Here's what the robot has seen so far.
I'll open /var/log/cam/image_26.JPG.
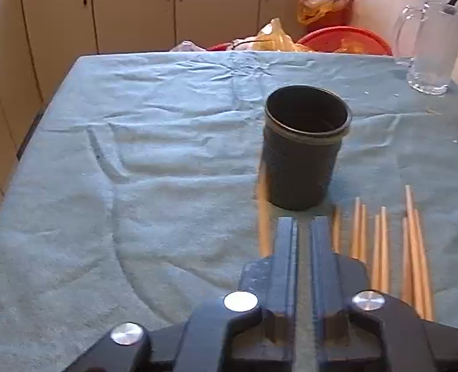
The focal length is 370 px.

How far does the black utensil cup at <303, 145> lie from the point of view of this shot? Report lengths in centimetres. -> ~30.7 centimeters
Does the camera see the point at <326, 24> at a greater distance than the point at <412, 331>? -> Yep
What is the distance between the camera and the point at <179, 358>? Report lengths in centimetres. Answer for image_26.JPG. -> ~7.0 centimeters
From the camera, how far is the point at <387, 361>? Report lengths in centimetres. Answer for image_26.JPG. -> ~6.3 centimeters
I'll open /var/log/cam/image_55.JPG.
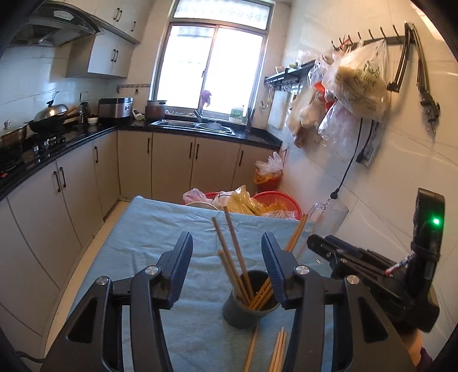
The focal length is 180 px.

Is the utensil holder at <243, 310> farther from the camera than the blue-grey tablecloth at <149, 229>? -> Nope
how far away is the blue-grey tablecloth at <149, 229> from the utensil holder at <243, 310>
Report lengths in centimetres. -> ~32.3 centimeters
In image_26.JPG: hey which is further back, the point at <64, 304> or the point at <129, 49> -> The point at <129, 49>
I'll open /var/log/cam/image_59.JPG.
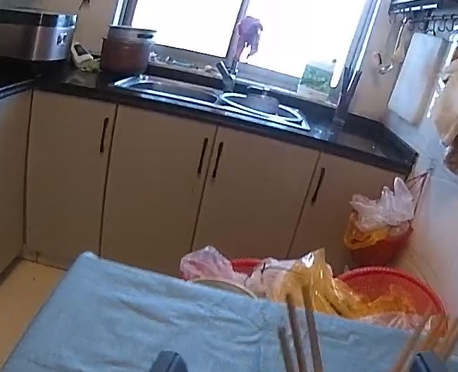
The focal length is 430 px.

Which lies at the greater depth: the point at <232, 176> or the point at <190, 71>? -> The point at <190, 71>
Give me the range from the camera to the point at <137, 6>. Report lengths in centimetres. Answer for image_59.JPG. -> ~195.9 centimeters
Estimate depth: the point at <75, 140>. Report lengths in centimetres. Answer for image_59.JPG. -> ~152.3 centimeters
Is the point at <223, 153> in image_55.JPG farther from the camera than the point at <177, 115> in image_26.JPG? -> Yep
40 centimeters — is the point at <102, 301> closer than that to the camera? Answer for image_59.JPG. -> Nope
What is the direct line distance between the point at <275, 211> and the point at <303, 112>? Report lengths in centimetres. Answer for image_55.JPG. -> ~57.6 centimeters
